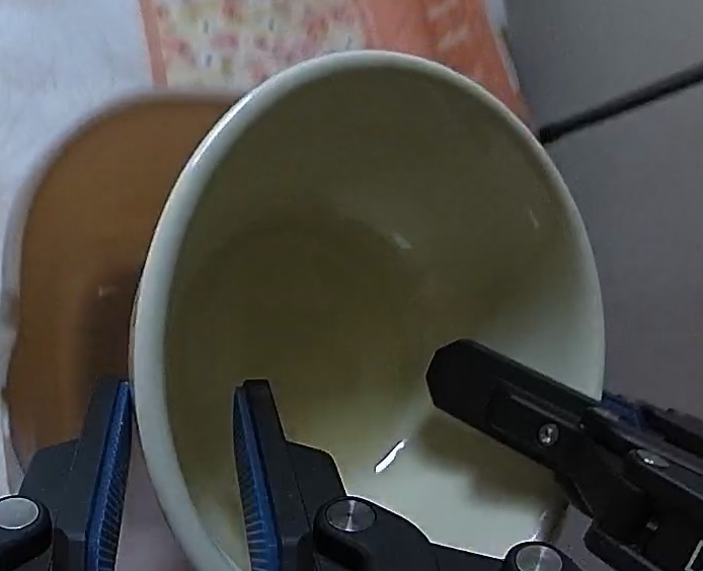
* **the cream bowl at pixel (x=367, y=268) depth (cm):** 16
